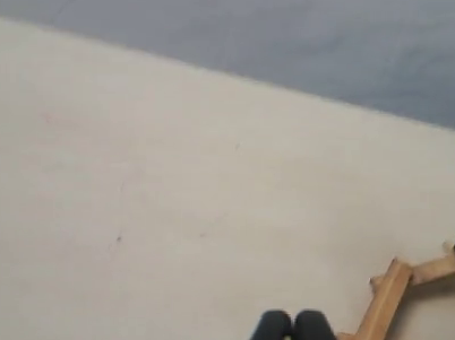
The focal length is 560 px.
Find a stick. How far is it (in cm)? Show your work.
Pixel: (375, 325)
Opposite edges: (368, 306), (393, 317)
Apparent span = sqrt((393 - 368)**2 + (317 - 306)**2) = 27 px
True span ~ 1.8 cm
Depth = focal length * true span / apparent span = 560 * 1.8 / 27 = 37.3 cm
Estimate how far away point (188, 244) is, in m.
0.40
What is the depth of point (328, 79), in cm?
87.4
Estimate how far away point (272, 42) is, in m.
0.82
